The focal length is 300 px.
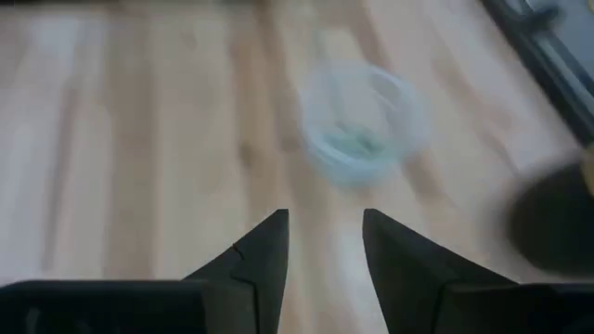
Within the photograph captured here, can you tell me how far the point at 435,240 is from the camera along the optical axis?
29.6 cm

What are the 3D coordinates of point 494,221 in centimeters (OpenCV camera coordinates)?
(20.2, 5.3, 30.8)

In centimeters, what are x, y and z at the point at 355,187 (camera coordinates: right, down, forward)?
(5.9, 1.9, 31.5)

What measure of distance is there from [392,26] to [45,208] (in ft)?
1.527

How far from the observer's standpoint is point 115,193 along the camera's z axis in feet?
0.971

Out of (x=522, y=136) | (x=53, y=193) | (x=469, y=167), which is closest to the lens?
(x=53, y=193)

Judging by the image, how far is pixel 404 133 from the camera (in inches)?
13.72

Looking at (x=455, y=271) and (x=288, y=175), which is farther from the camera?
(x=288, y=175)

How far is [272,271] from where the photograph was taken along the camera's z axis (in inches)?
2.88

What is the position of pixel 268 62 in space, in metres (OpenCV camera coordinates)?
(-0.037, -0.135, 0.380)

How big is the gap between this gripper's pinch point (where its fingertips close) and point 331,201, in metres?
0.199

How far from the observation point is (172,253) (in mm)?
275

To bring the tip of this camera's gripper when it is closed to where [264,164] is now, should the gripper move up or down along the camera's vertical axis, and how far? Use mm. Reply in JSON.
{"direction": "up", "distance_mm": 24}

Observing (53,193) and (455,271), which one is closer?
(455,271)

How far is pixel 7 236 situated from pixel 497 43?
615mm

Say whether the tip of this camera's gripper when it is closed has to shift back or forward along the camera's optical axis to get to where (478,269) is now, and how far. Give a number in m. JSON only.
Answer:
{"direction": "back", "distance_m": 0.044}

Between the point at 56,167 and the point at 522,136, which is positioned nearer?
the point at 56,167

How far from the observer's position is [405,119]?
0.357 metres

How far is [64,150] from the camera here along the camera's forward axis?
312mm

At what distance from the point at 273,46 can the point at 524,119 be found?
1.074 feet

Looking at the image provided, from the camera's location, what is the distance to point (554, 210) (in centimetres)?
23.2

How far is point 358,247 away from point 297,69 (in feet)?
0.747

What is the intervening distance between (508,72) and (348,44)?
0.712 feet

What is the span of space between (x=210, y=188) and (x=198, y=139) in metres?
0.060

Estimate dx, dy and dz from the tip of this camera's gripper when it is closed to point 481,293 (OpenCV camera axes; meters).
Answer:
(0.019, 0.002, -0.061)

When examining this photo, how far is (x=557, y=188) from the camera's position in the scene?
230mm

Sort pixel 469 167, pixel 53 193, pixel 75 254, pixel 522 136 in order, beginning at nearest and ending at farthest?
1. pixel 75 254
2. pixel 53 193
3. pixel 469 167
4. pixel 522 136
